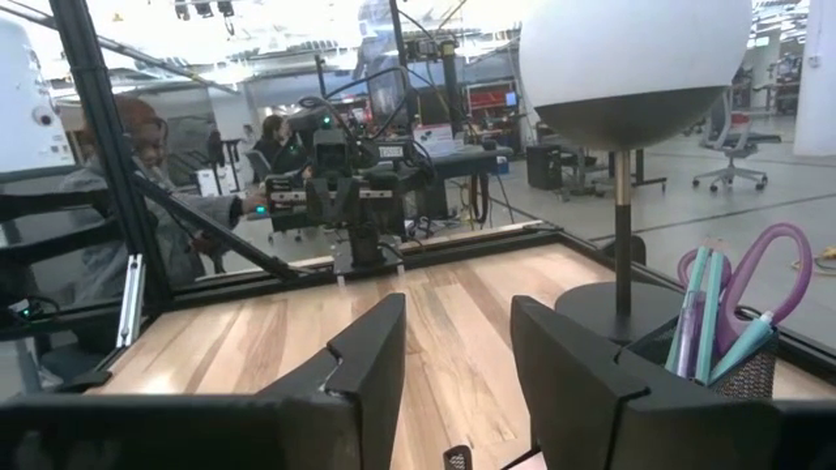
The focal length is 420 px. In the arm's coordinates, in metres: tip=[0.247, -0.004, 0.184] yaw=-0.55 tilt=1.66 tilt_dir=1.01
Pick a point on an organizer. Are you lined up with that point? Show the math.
Organizer: at (747, 383)
Going straight down, the gripper lands: below the picture
Gap right in the picture ~ 0.183 m
Gap up in the picture ~ 0.126 m
Picture right, in the arm's axes = (cos(yaw), sin(yaw)) = (cos(-0.55), sin(-0.55)) = (0.853, -0.523)
Picture up, in the arm's axes = (-sin(yaw), cos(yaw)) = (0.523, 0.853)
Move = gap right * picture right + gap up * picture up = 0.183 * (0.853, -0.523) + 0.126 * (0.523, 0.853) = (0.222, 0.012) m
Target = tip + move = (0.247, -0.004) + (0.222, 0.012) = (0.469, 0.008) m
Length of the move = sqrt(0.222**2 + 0.012**2) = 0.222 m
Lined up (within 0.02 m)? 0.222 >= 0.02, so no
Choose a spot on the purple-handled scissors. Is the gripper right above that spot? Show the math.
Purple-handled scissors: at (736, 280)
Going straight down, the gripper lands: below the picture
Gap right in the picture ~ 0.200 m
Gap up in the picture ~ 0.169 m
Picture right, in the arm's axes = (cos(yaw), sin(yaw)) = (cos(-0.55), sin(-0.55)) = (0.853, -0.523)
Picture up, in the arm's axes = (-sin(yaw), cos(yaw)) = (0.523, 0.853)
Move = gap right * picture right + gap up * picture up = 0.200 * (0.853, -0.523) + 0.169 * (0.523, 0.853) = (0.259, 0.040) m
Target = tip + move = (0.247, -0.004) + (0.259, 0.040) = (0.506, 0.036) m
Length of the move = sqrt(0.259**2 + 0.040**2) = 0.262 m
Lined up (within 0.02 m)? 0.262 >= 0.02, so no
